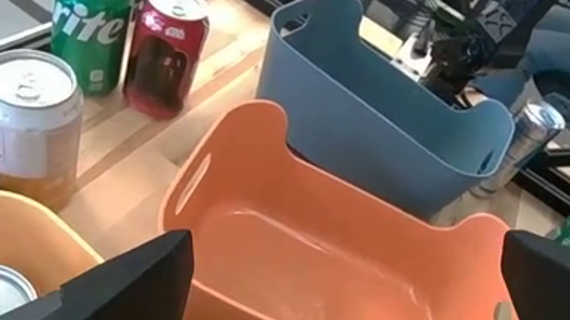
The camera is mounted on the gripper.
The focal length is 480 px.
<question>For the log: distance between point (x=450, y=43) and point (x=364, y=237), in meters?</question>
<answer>0.330</answer>
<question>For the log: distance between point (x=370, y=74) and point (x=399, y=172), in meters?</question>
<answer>0.204</answer>
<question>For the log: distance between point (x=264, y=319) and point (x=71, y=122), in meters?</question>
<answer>0.189</answer>
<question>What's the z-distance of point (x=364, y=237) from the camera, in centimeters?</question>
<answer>45.4</answer>
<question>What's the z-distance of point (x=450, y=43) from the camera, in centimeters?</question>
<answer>63.8</answer>
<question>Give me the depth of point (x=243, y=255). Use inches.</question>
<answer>16.9</answer>
